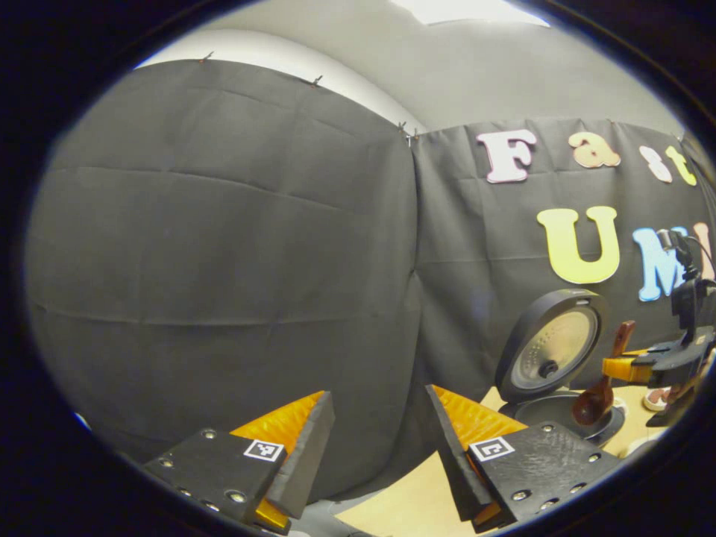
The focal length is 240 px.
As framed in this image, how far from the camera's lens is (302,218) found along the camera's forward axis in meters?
0.705

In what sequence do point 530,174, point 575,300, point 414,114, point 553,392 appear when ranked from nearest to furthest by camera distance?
point 575,300
point 553,392
point 530,174
point 414,114

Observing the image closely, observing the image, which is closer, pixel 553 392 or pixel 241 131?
pixel 553 392

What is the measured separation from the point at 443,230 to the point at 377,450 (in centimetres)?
114.2

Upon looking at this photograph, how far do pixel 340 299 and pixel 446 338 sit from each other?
488 mm

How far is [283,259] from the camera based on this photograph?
650mm

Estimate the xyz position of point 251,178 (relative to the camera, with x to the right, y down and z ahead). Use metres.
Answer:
(-0.310, -0.290, 0.591)

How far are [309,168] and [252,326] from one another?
592 millimetres

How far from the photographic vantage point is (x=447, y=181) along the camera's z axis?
101.9 cm

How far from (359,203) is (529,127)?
1.022m

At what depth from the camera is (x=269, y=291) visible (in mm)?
607

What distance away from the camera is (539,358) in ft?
1.033

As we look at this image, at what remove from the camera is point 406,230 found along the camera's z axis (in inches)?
40.62

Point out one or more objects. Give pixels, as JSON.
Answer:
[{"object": "dark wooden spoon", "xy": [596, 397]}, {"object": "rice cooker", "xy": [557, 414]}]

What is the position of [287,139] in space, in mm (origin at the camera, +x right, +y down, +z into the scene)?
(-251, -500, 679)

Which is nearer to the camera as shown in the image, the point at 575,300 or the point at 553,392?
the point at 575,300

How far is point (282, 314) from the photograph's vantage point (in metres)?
0.622

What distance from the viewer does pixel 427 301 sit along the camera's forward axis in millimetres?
973
